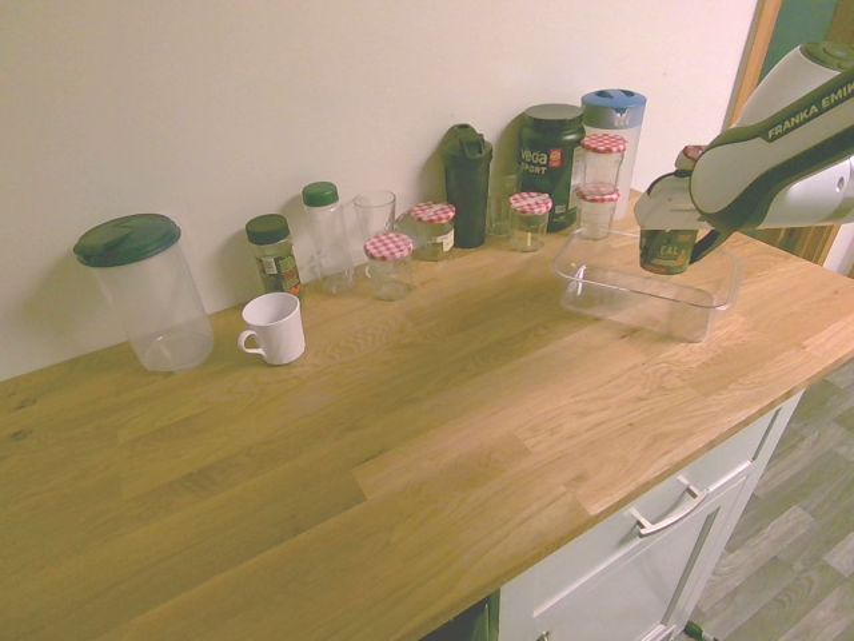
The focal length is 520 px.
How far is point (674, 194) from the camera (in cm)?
64.5
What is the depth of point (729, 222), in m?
0.506
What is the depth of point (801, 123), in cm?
42.3
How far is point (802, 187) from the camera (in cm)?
47.9
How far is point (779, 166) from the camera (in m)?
0.443
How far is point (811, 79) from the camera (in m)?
0.498
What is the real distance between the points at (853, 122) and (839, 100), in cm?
2.1
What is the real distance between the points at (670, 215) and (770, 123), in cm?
23.4
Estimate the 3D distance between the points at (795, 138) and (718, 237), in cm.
33.4
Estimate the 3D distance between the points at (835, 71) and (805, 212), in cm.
13.1
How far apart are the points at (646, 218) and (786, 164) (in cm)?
24.6
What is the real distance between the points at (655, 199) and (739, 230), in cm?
16.5
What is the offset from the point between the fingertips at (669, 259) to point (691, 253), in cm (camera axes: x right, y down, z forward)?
3.3, -1.0, -0.4
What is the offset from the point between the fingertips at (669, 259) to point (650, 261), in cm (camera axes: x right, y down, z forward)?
-3.7, 0.4, -2.0
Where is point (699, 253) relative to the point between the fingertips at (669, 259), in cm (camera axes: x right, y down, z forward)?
3.5, -0.7, -2.4
